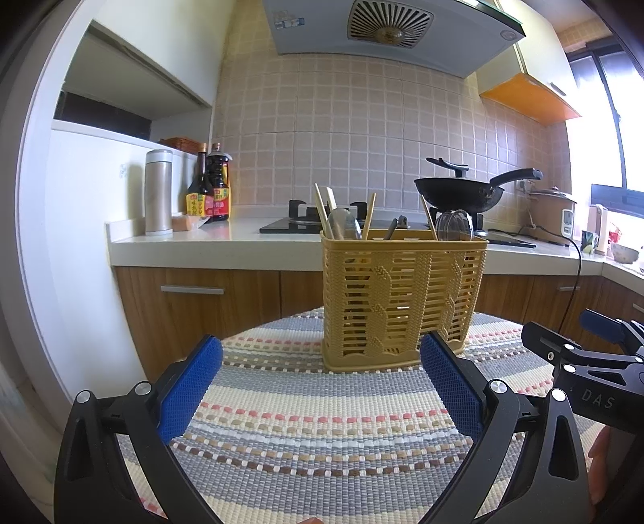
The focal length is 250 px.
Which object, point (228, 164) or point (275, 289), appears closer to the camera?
point (275, 289)

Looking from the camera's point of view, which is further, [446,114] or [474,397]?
[446,114]

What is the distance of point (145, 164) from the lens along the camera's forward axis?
0.43m

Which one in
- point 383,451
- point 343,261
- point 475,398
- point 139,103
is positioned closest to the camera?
point 475,398

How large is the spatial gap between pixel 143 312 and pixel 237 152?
2.425 feet

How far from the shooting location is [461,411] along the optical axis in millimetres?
65

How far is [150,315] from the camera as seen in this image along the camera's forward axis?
1.472 ft

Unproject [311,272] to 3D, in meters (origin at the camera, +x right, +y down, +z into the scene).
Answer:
(-0.017, 0.008, 0.417)

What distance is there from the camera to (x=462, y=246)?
22.5 cm

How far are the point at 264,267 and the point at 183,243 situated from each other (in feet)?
0.53

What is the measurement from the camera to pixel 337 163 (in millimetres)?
928

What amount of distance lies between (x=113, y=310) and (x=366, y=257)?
0.56m

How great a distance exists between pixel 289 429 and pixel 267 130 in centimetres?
101.3

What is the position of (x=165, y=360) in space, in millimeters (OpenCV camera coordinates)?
(-381, 226, 485)

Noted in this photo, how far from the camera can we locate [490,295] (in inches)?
17.67

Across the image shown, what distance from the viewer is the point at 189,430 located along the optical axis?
6.41 inches

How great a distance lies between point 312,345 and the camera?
308 mm
